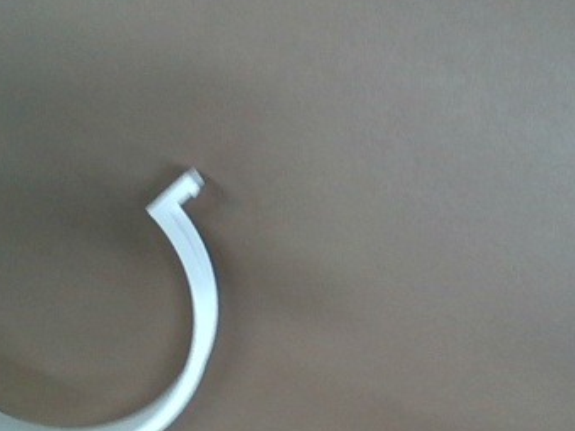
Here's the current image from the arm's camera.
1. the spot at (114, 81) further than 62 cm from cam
Nope
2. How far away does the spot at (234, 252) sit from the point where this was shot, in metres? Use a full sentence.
The distance from the camera to the spot at (234, 252) is 0.327 m.
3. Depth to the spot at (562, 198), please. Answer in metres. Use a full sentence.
The spot at (562, 198) lies at roughly 0.319 m from the camera.
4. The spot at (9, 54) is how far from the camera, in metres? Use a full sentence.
The spot at (9, 54) is at a depth of 0.310 m.
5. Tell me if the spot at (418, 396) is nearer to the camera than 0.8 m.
Yep
